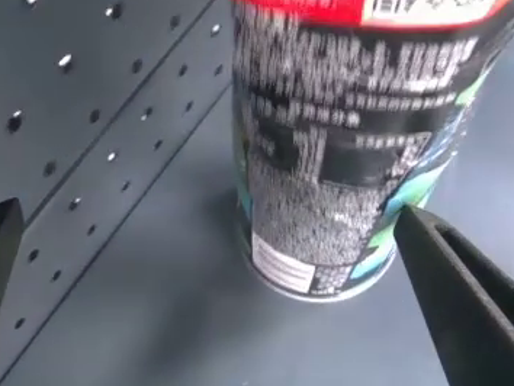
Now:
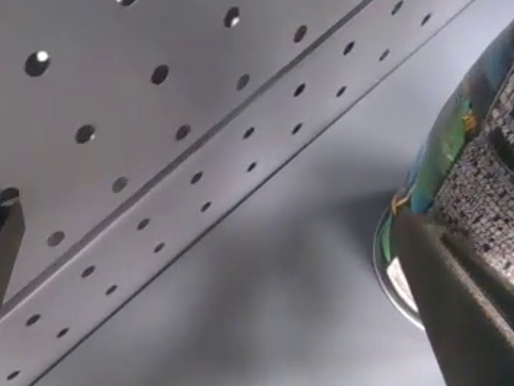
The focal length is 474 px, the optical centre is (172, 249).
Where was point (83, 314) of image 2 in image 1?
[36, 302]
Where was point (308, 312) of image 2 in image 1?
[232, 258]
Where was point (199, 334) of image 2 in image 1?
[145, 299]
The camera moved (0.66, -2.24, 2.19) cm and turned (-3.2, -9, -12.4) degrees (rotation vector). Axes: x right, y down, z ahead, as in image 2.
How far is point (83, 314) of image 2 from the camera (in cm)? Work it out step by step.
Match in image 1: (36, 302)
Lens distortion: small
Without the rotation = (36, 302) rotated by (3.2, 9, 12.4) degrees = (108, 253)
Parallax in y = 253 - 314 = -61 px
Pixels from centre = 253 - 249 = 4 px
Depth = (focal length · move down - pixels from centre · move ahead) / parallax = (474 · (-2.24) - 4 · 2.19) / (-61) = (-1061.76 - 8.76) / (-61) = -1070.52 / (-61) = 17.5 cm
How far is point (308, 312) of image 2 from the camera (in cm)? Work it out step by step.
Match in image 1: (232, 258)
Lens distortion: small
Without the rotation = (232, 258) rotated by (3.2, 9, 12.4) degrees = (309, 253)
Parallax in y = 253 - 312 = -59 px
Pixels from centre = 253 - 249 = 4 px
Depth = (focal length · move down - pixels from centre · move ahead) / parallax = (474 · (-2.24) - 4 · 2.19) / (-59) = (-1061.76 - 8.76) / (-59) = -1070.52 / (-59) = 18.1 cm
